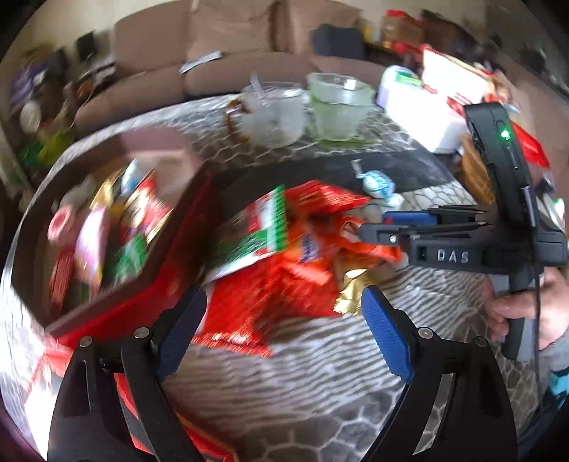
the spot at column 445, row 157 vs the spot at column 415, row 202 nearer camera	the spot at column 415, row 202
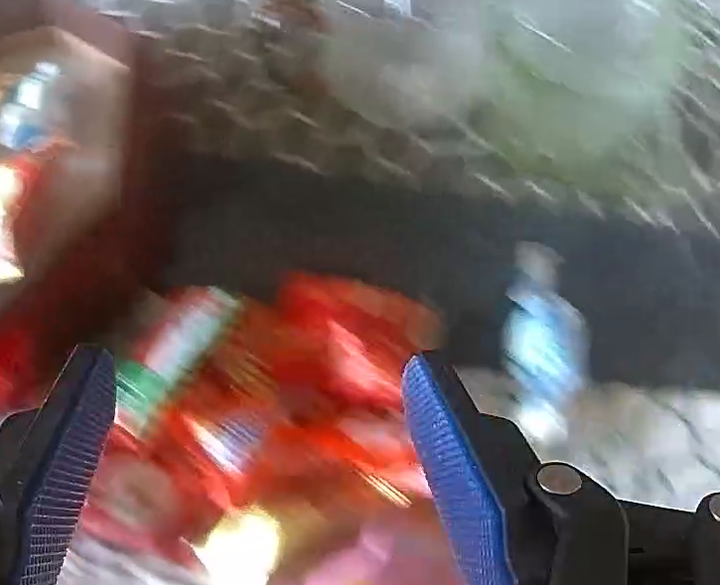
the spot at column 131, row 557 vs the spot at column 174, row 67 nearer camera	the spot at column 131, row 557
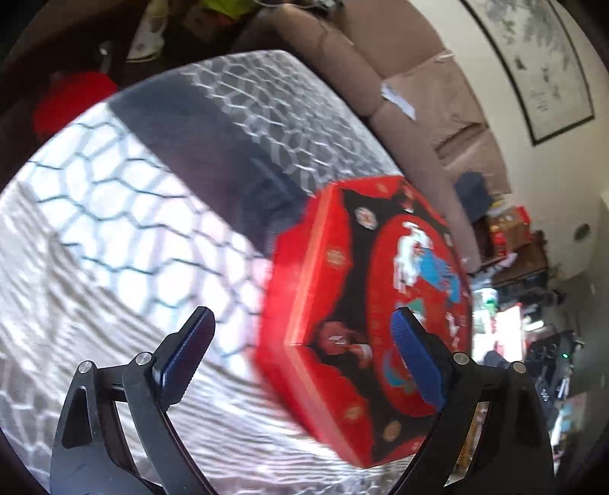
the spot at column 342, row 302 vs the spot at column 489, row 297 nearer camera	the spot at column 342, row 302
